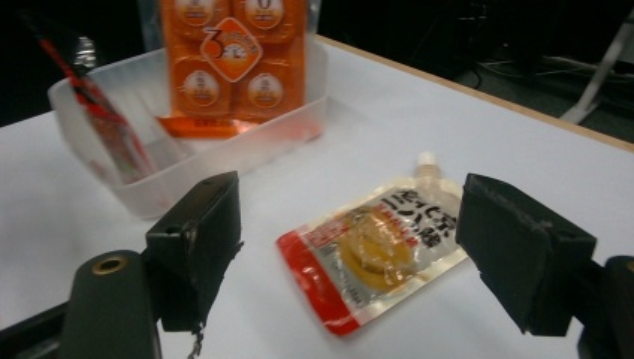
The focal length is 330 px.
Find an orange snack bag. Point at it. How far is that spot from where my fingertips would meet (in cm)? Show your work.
Where the fingertips would meet: at (341, 197), depth ≈ 11.2 cm
Orange snack bag: at (234, 39), depth ≈ 32.5 cm
Ahead = object depth - fingertip depth = 32.5 - 11.2 = 21.3 cm
Right of the fingertips ≈ -9.1 cm
Down from the fingertips ≈ -14.6 cm
Total distance = √(ahead² + right² + down²) = √(21.3² + (-9.1)² + (-14.6)²) = 27.4 cm
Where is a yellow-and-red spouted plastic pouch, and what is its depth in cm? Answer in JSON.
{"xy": [364, 256], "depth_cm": 23.5}
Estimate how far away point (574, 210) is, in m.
0.270
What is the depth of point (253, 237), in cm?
27.0
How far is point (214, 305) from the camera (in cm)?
22.8
